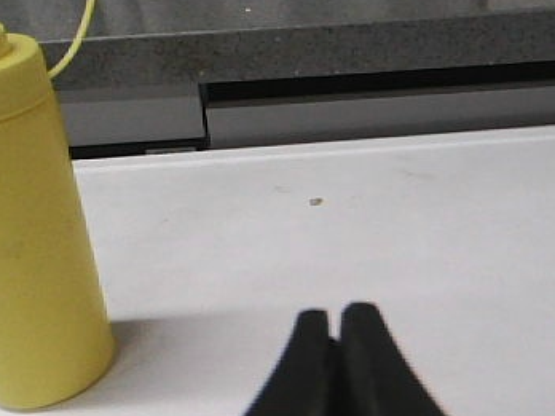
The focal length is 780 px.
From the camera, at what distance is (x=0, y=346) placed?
0.367m

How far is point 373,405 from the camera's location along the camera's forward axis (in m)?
0.086

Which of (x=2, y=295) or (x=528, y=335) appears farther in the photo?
(x=528, y=335)

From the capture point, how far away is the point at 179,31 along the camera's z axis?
22.40 inches

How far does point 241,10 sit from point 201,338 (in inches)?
11.33

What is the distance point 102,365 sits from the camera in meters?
0.398

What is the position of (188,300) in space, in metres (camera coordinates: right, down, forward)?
(-0.049, 0.051, 0.448)

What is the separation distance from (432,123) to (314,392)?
21.08 inches

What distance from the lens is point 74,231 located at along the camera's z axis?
36.0cm

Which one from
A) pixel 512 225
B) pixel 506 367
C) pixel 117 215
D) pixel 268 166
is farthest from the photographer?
pixel 268 166

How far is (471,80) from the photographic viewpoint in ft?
1.969

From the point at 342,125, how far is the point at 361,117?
0.016m

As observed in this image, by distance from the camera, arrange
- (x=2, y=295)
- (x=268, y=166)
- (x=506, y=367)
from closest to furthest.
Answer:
(x=2, y=295)
(x=506, y=367)
(x=268, y=166)

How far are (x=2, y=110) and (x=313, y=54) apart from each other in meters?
0.290

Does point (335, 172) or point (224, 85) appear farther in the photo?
point (224, 85)

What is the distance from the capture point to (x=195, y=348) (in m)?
0.412

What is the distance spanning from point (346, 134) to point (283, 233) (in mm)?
145

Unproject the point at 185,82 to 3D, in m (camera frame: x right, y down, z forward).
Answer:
(-0.068, -0.093, 0.581)

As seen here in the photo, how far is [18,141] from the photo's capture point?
325mm

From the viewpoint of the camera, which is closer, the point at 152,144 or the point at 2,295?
the point at 2,295

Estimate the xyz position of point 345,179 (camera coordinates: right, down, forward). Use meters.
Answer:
(0.048, -0.020, 0.552)

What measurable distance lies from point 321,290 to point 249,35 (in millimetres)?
211

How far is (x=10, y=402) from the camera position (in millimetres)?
385
